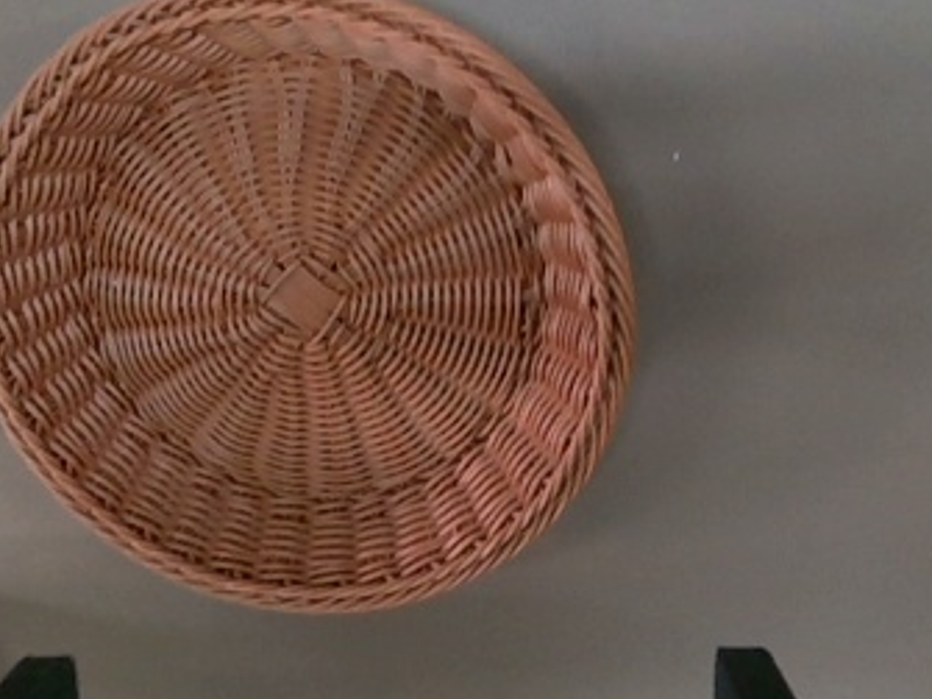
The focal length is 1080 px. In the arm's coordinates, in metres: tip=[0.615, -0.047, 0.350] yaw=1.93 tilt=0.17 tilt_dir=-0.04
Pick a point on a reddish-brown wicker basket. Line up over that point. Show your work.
Reddish-brown wicker basket: at (299, 296)
Where the gripper would land: (489, 149)
Offset right in the picture ~ -0.090 m
Offset up in the picture ~ -0.071 m
Picture right, in the arm's axes = (cos(yaw), sin(yaw)) = (cos(1.93), sin(1.93)) = (-0.352, 0.936)
Picture up, in the arm's axes = (-sin(yaw), cos(yaw)) = (-0.936, -0.352)
Move = offset right * picture right + offset up * picture up = -0.090 * (-0.352, 0.936) + (-0.071) * (-0.936, -0.352) = (0.098, -0.059) m
Goal = tip + move = (0.615, -0.047) + (0.098, -0.059) = (0.713, -0.106) m
Distance to move = sqrt(0.098**2 + (-0.059)**2) = 0.114 m
Lined up already (within 0.02 m)? 0.114 >= 0.02, so no
